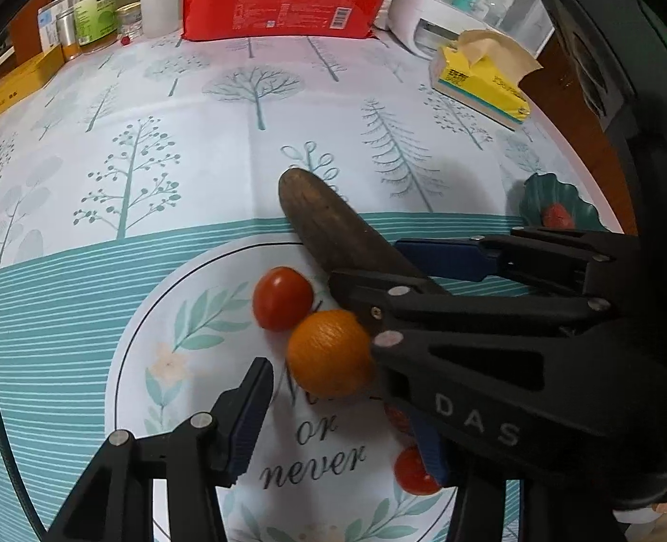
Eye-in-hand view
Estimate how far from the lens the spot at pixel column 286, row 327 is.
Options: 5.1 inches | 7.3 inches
5.1 inches
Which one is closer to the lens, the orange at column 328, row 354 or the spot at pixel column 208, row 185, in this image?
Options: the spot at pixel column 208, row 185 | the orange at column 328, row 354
the orange at column 328, row 354
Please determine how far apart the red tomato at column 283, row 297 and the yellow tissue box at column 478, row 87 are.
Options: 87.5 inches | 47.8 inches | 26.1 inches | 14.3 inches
14.3 inches
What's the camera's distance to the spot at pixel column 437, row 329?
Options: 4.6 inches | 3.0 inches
3.0 inches
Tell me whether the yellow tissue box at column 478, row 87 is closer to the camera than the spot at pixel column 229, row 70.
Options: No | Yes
No
